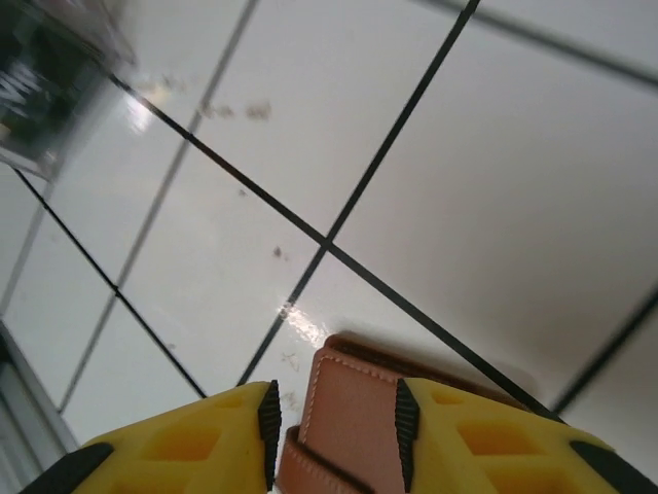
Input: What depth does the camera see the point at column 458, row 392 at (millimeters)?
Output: It's 80 mm away.
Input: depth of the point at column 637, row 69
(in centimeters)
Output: I'd say 12.0 cm.
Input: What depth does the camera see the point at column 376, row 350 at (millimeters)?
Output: 156 mm, roughly.
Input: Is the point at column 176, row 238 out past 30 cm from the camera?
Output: No
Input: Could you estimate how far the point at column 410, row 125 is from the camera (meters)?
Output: Close to 0.153 m.
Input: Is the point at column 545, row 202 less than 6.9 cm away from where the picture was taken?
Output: No
